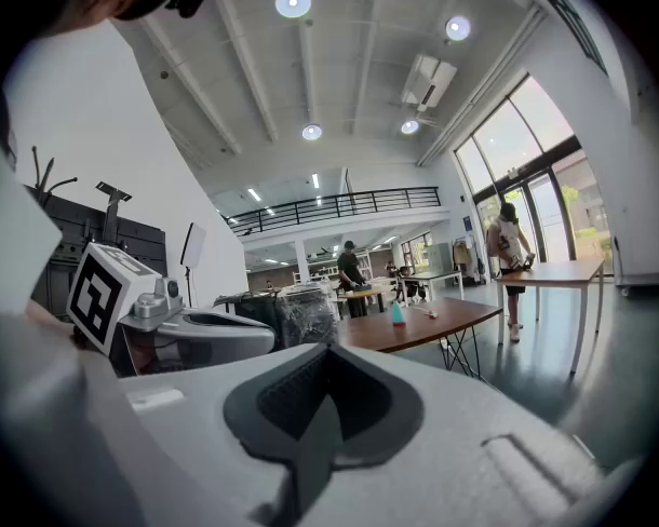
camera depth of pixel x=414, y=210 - 468 cm
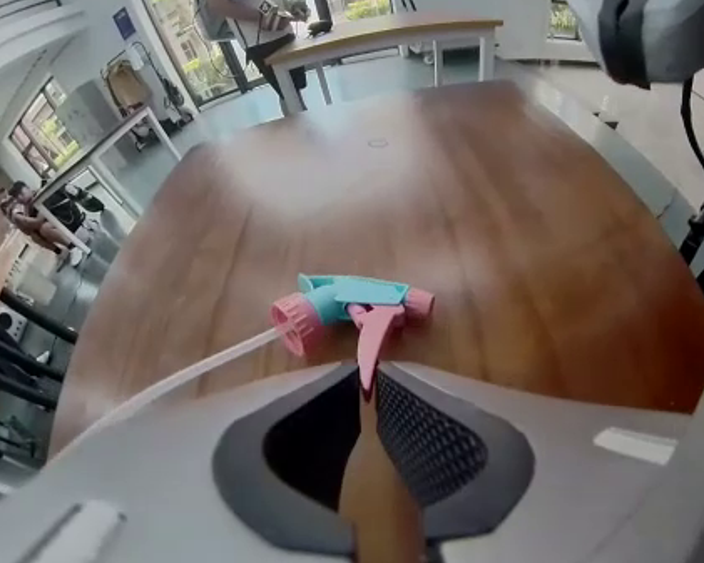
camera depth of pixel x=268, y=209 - 24 cm
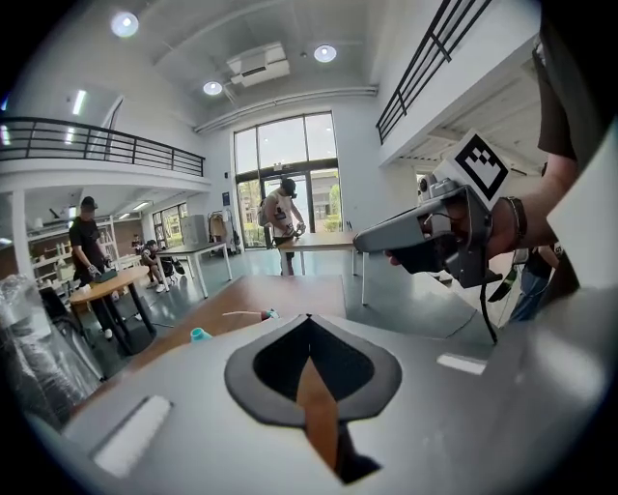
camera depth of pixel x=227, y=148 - 397 cm
